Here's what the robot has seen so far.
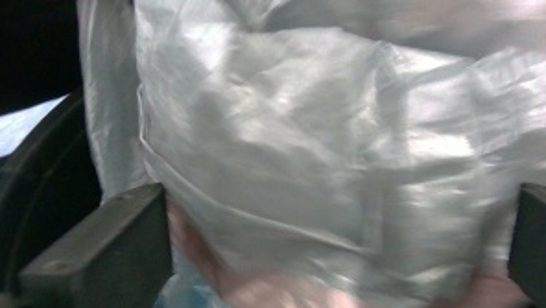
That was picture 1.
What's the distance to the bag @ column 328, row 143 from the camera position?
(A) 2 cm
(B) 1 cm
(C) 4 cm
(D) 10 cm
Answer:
(D) 10 cm
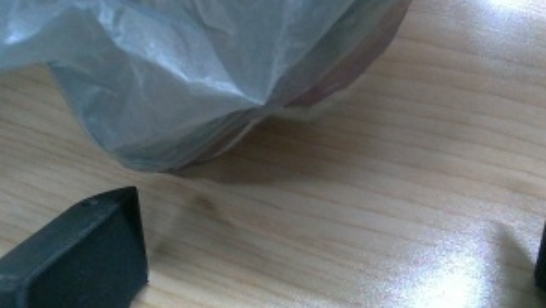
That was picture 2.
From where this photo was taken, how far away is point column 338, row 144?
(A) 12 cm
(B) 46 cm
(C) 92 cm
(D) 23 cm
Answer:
(A) 12 cm
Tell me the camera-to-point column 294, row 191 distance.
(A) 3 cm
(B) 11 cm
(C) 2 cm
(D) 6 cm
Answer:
(B) 11 cm
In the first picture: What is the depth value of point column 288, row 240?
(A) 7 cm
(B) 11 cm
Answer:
(B) 11 cm
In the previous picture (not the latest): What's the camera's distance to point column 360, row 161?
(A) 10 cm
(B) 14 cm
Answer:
(A) 10 cm
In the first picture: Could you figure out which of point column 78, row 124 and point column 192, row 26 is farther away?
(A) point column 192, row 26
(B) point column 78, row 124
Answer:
(B) point column 78, row 124
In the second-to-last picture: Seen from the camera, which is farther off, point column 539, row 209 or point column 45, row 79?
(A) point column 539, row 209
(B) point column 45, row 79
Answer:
(B) point column 45, row 79
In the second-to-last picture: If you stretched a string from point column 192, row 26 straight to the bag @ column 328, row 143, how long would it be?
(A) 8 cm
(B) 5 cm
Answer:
(B) 5 cm
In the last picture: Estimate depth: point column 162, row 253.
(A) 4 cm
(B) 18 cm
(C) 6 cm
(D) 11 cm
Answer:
(D) 11 cm
